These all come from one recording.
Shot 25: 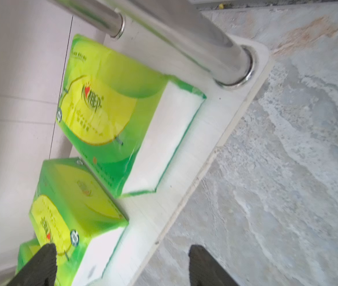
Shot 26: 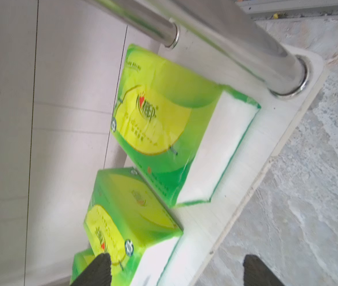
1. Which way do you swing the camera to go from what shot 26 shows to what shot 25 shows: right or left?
right
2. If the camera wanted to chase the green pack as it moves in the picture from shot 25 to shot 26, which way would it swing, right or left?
right
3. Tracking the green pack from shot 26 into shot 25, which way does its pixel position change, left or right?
left
